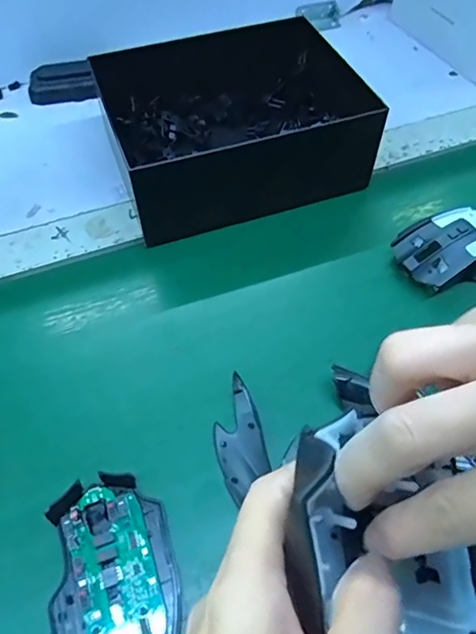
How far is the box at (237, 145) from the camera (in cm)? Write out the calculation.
Opposite edges: (124, 179), (389, 109)
Actual size ≈ 27.3 cm
Size in pixels = sqrt((389 - 124)^2 + (179 - 109)^2) = 274 px
Focal length ≈ 490 px
Distance = focal length * actual size / size in pixels = 490 * 27.3 / 274 = 48.8 cm
